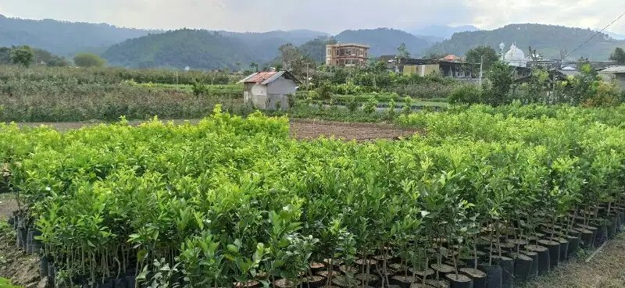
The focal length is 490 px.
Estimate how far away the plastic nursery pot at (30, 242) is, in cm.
502.7
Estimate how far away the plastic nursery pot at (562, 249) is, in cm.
546.9
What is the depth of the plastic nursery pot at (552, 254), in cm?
532.4
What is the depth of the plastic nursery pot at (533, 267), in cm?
496.9
